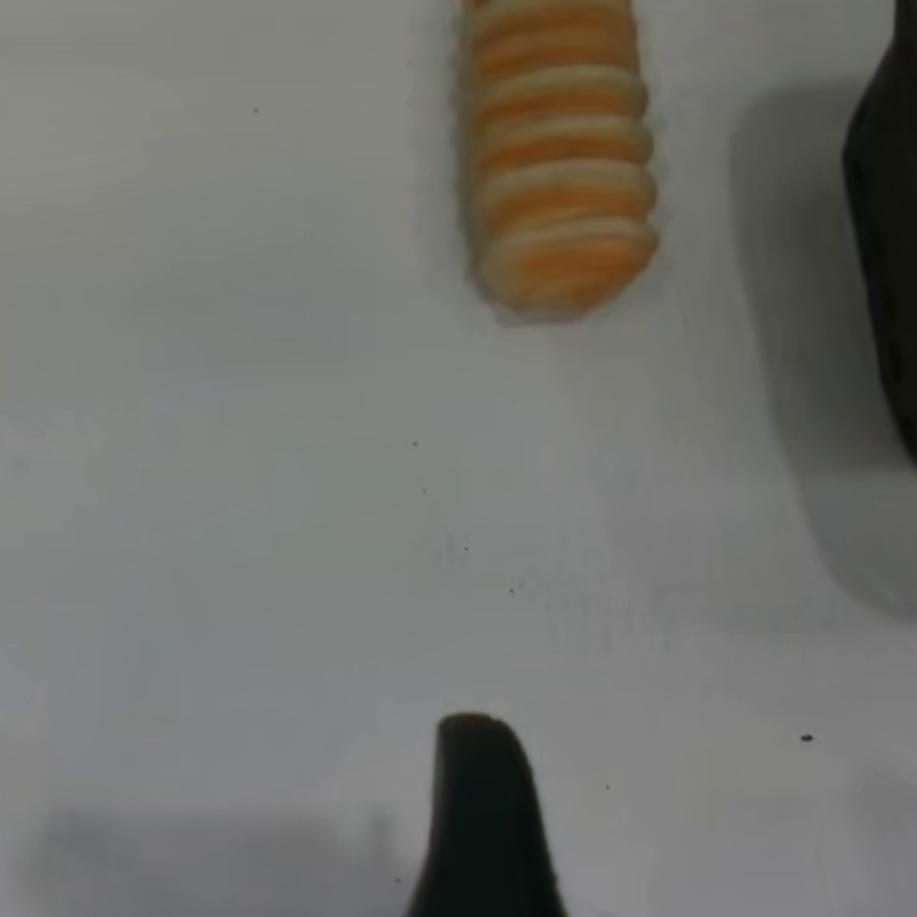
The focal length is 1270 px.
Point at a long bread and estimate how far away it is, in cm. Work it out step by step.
Location: (561, 149)
Edges: (464, 161), (653, 151)
Size in pixels = √((653 − 464)² + (161 − 151)²) = 189 px
Actual size ≈ 6.4 cm
Depth = focal length × actual size ÷ size in pixels = 1270 × 6.4 ÷ 189 = 43.0 cm
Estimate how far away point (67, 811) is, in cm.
41.9
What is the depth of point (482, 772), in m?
0.113
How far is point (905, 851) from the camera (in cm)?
41.9
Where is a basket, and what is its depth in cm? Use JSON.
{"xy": [901, 251], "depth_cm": 39.4}
